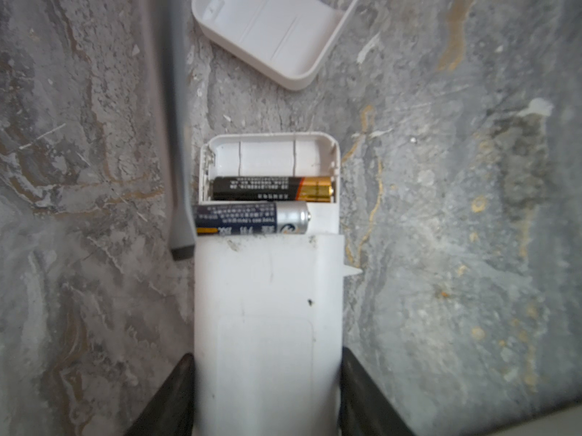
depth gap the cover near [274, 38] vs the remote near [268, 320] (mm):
20
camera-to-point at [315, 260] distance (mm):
82
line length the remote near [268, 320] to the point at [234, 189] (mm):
44
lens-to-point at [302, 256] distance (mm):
82
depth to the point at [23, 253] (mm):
101
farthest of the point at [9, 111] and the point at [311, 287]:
point at [9, 111]
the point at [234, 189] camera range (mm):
88
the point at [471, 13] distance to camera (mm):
104
